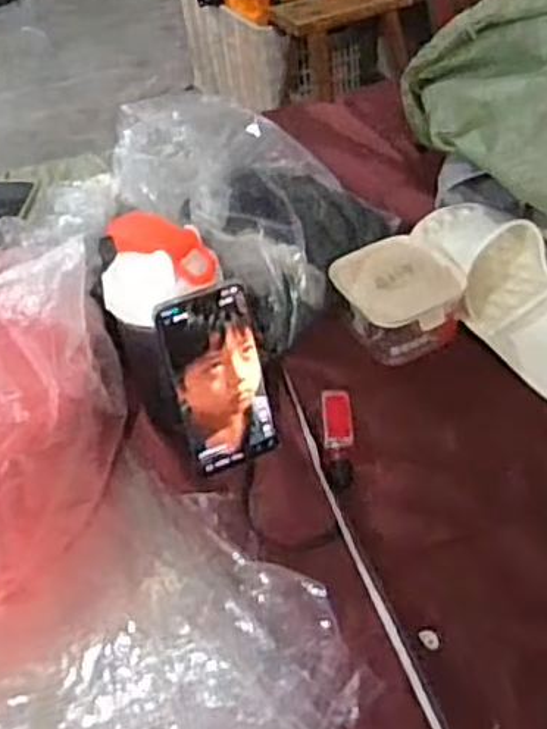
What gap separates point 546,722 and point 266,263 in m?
0.424

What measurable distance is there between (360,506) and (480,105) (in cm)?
38.7

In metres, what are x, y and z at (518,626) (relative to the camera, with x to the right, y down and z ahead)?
(0.171, 0.174, 0.634)

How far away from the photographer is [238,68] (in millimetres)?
2730

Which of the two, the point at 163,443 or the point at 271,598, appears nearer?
the point at 271,598

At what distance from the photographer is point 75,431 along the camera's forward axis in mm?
639

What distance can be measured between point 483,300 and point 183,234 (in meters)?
0.342

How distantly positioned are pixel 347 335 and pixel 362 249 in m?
0.093

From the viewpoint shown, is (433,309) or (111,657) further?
(433,309)

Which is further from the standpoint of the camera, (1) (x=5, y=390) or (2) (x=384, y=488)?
(2) (x=384, y=488)

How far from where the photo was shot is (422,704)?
0.586 m

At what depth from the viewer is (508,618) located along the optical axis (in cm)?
63.9

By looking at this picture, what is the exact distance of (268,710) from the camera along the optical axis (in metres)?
0.568

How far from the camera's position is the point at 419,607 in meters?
0.637

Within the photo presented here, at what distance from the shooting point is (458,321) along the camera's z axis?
2.765 feet

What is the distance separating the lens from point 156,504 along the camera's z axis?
2.353 ft

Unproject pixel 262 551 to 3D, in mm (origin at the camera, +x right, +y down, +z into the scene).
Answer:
(-9, 136, 681)

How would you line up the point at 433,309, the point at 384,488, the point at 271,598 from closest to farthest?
the point at 271,598
the point at 384,488
the point at 433,309

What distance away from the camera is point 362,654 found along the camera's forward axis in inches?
24.25

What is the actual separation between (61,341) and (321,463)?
0.791 feet

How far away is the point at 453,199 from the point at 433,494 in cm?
41.1

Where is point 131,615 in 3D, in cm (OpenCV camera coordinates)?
(-9.8, 16.3, 61.5)

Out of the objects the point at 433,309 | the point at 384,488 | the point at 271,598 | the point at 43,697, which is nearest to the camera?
the point at 43,697
